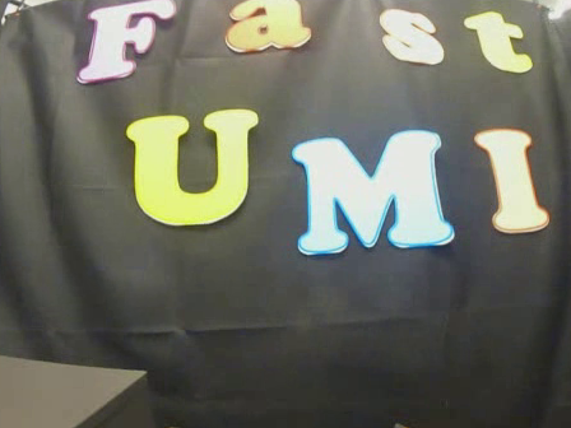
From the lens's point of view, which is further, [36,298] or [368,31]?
[368,31]

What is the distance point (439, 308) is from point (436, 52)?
770 millimetres

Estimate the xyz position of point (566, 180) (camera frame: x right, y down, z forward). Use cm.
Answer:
(72.0, -13.0, 90.5)

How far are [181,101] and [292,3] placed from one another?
1.534 ft

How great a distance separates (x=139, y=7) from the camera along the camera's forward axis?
105.6 cm

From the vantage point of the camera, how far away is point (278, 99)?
1008mm

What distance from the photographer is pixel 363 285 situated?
0.895m

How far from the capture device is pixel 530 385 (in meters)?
0.819

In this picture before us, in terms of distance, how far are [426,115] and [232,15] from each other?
2.052 ft

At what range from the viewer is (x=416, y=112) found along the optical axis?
96.7 cm

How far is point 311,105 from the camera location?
99.2cm

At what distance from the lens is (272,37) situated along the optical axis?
1042mm

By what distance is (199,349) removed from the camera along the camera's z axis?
89.9cm

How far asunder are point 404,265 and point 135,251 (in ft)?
2.035

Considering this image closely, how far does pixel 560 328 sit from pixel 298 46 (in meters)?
1.066

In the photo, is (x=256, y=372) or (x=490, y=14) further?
(x=490, y=14)

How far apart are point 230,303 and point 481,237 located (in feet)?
1.992

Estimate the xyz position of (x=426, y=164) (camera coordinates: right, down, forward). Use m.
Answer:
(0.325, -0.139, 0.931)

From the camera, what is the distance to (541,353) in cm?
83.3

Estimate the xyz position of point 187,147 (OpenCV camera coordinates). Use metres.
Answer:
(-0.236, -0.192, 0.990)
